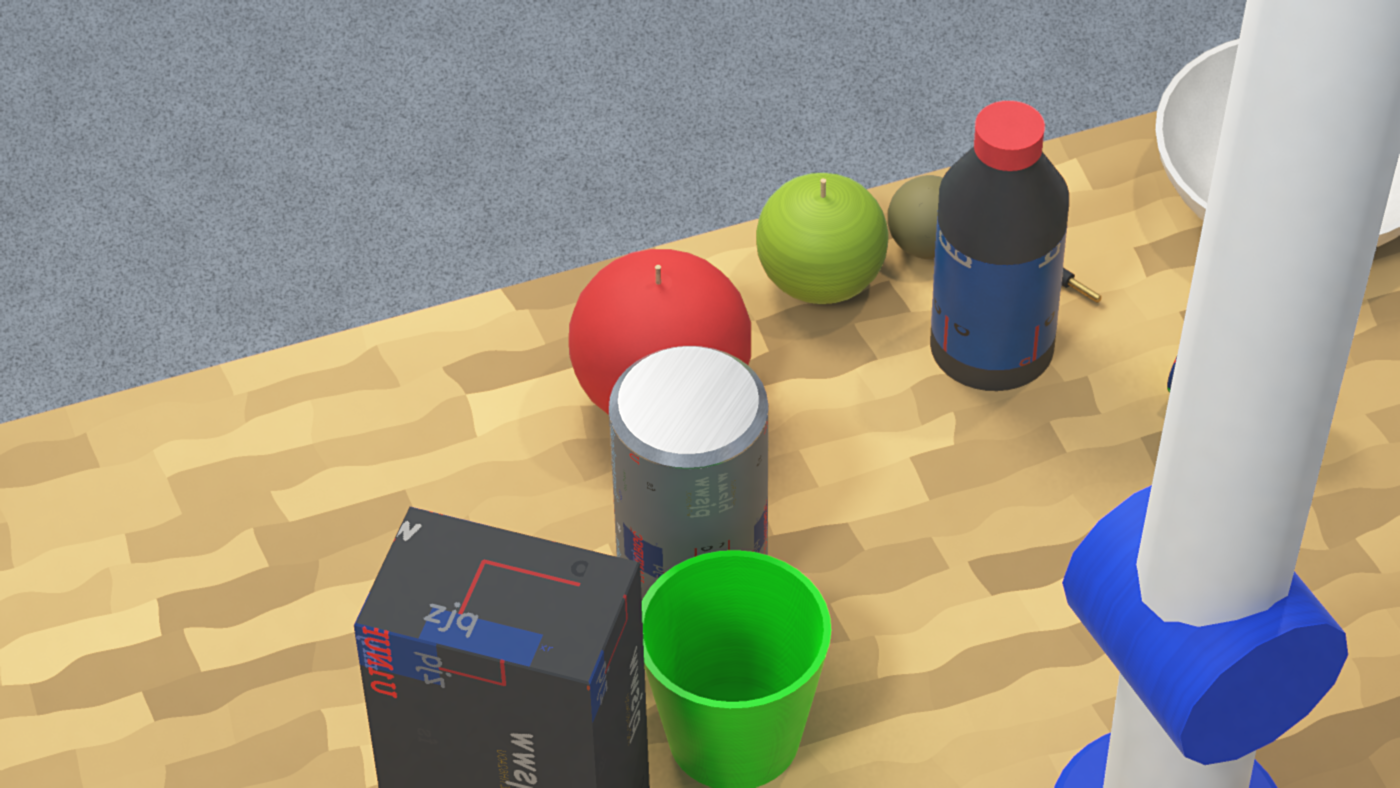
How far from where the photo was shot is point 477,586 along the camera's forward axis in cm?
127.0

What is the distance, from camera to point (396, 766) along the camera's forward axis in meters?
1.327

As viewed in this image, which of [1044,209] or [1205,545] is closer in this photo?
[1205,545]

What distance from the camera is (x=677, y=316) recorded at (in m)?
1.479

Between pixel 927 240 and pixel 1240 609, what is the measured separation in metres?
0.411

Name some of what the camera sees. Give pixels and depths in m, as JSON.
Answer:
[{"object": "can", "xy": [688, 459], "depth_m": 1.365}, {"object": "bottle", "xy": [999, 254], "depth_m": 1.475}]

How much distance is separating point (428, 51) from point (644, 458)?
1.740 meters

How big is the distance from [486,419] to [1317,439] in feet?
1.644

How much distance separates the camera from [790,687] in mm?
1344

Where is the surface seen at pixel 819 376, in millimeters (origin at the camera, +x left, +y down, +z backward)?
(-55, -8, -1552)

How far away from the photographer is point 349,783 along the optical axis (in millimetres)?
1409

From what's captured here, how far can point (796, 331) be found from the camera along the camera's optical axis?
61.82 inches

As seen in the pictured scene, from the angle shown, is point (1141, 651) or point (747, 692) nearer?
point (1141, 651)

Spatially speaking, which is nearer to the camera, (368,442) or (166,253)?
(368,442)

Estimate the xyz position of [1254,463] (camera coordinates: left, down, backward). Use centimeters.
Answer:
(-18.9, 2.4, -114.0)

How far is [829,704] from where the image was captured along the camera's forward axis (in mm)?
1432

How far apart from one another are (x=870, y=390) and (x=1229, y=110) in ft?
1.666

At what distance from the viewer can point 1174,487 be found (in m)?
1.172
